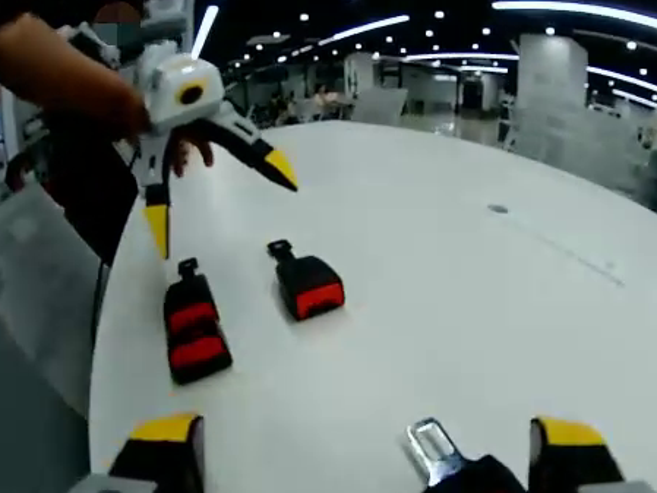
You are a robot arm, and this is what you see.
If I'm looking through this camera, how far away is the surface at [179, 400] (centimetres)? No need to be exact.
~19 cm

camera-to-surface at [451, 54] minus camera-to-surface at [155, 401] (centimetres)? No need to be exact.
~449 cm

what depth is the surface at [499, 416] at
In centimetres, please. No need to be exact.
~17 cm

